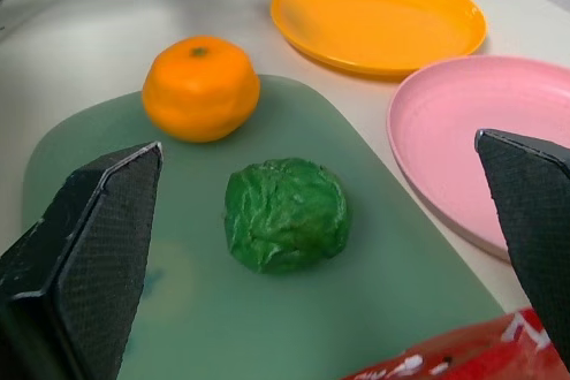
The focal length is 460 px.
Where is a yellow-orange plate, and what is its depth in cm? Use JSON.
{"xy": [364, 20], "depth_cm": 44.1}
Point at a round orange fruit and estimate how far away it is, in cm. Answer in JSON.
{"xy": [203, 83], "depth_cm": 26.5}
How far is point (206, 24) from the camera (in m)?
0.431
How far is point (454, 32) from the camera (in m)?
0.426
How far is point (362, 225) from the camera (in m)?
0.259
